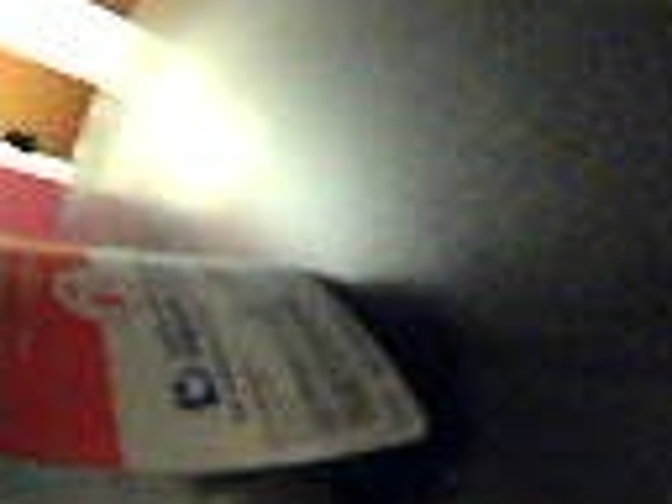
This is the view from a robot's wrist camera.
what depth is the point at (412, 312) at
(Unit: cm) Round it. 8
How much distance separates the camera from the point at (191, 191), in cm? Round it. 14
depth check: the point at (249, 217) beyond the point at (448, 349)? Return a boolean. true
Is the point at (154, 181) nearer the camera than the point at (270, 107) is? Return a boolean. false
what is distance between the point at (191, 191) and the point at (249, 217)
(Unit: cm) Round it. 4
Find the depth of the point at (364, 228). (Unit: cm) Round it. 9
